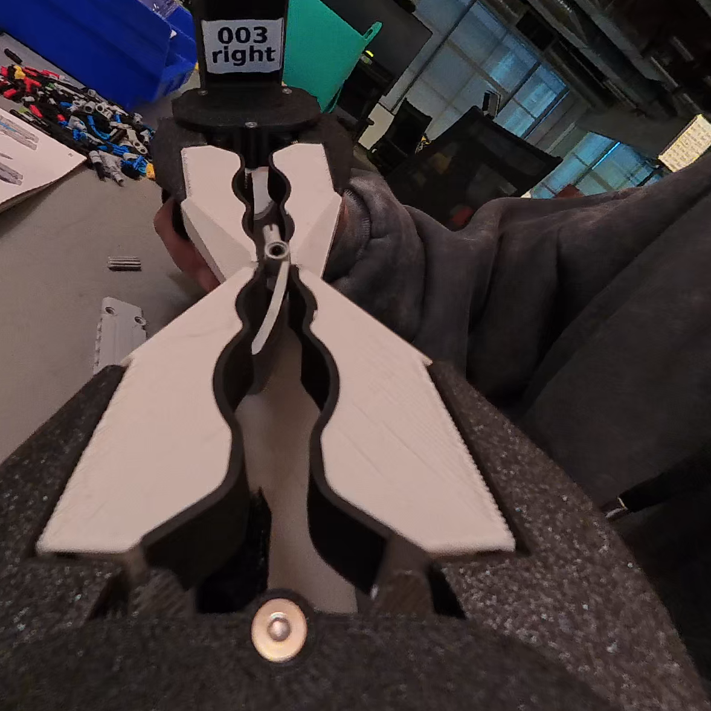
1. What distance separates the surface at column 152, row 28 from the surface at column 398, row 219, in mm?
It's about 310 mm.
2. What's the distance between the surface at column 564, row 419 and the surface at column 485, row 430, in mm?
It's about 284 mm.
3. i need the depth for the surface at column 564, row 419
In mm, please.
347 mm from the camera.
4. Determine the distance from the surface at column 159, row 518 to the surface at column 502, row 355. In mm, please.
Estimated: 395 mm.
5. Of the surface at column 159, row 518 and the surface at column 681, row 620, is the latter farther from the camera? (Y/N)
Y
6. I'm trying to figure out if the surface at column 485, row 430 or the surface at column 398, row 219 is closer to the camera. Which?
It's the surface at column 485, row 430.
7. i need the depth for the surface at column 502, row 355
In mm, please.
It's 432 mm away.
